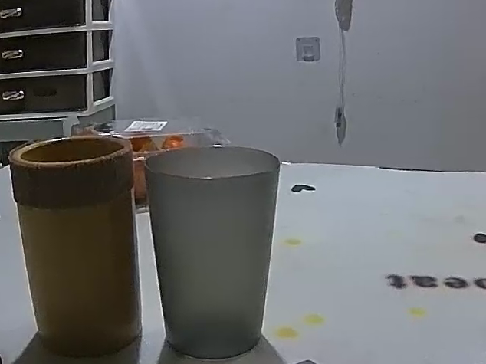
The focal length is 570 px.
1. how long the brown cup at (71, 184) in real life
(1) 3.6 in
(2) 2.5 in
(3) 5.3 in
(3) 5.3 in
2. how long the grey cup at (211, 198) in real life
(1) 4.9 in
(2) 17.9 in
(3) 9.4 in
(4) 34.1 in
(1) 4.9 in
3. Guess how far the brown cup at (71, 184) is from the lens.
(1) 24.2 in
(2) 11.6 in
(2) 11.6 in
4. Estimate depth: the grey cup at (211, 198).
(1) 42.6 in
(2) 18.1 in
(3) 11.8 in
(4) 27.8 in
(3) 11.8 in
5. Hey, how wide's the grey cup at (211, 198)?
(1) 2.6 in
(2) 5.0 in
(1) 2.6 in
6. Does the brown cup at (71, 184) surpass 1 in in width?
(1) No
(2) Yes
(2) Yes
